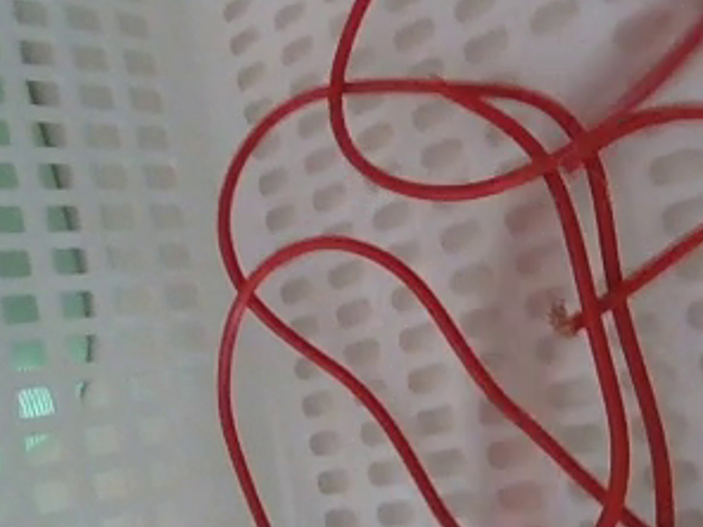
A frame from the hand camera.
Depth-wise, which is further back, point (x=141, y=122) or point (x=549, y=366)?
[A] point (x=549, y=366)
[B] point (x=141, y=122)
[B] point (x=141, y=122)
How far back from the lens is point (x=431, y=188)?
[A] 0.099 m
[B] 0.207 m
[B] 0.207 m
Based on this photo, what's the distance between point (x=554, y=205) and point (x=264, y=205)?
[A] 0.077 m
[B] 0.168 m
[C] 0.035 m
[A] 0.077 m
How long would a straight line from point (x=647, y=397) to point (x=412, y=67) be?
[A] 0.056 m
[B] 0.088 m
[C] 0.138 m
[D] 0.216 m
[B] 0.088 m
